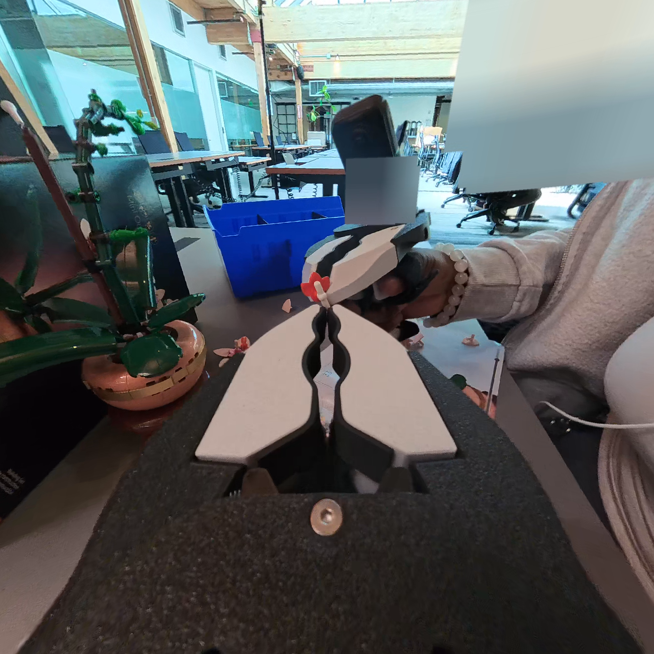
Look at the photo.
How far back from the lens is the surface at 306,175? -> Close to 174.0 centimetres.
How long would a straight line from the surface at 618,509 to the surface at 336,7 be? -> Somewhere around 701.9 centimetres.
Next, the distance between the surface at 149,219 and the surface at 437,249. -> Around 28.2 centimetres.
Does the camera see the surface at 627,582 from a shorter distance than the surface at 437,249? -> yes
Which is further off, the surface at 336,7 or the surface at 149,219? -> The surface at 336,7 is the farther one.
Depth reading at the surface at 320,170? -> Close to 162.2 centimetres.
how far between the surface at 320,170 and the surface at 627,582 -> Close to 182.9 centimetres.
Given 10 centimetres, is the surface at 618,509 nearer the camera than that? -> no
